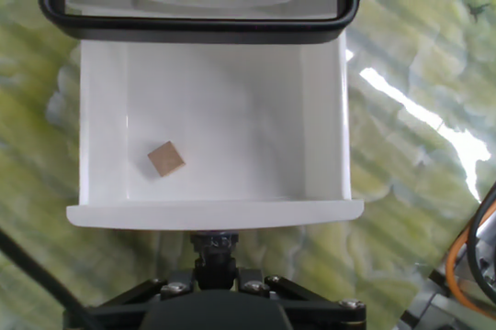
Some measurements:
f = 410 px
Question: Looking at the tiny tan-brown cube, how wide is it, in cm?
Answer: 1.9 centimeters

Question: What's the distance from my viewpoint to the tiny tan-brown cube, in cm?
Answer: 28.8 centimeters

